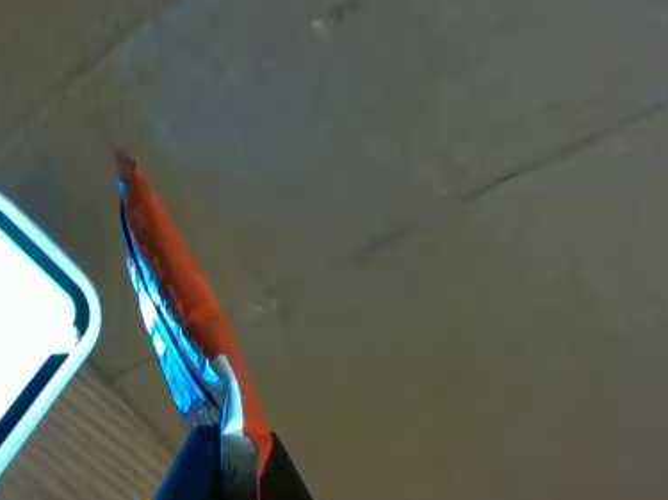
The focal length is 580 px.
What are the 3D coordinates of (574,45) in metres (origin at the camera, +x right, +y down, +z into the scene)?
(0.090, -0.079, 0.237)

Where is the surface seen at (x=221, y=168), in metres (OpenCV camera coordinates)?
(-0.055, -0.040, 0.274)

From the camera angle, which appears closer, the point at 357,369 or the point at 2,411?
the point at 2,411

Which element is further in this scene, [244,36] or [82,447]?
[82,447]

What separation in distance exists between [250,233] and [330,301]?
55 mm

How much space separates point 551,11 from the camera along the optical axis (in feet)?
0.760

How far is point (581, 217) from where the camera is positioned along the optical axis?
10.69 inches

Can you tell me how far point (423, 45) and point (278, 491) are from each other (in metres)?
0.209

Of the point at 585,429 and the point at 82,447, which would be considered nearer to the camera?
the point at 82,447

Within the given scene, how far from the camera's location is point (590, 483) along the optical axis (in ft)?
1.139

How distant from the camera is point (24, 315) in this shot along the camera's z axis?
205 millimetres

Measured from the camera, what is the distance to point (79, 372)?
316mm

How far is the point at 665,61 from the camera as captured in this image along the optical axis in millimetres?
237

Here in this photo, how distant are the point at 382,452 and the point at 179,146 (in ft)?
0.709

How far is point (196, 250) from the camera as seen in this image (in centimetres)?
29.7

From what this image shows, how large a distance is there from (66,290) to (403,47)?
0.555 ft

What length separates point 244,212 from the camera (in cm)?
28.4

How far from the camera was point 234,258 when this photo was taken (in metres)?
0.298

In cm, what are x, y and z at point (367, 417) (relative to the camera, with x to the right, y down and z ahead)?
(1.8, 9.7, 34.1)

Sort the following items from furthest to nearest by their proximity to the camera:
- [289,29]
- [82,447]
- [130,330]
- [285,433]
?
[285,433] > [130,330] > [82,447] > [289,29]

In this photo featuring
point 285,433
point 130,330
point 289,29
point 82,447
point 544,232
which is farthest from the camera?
point 285,433

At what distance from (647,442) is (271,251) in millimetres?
219

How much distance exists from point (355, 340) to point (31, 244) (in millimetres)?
174
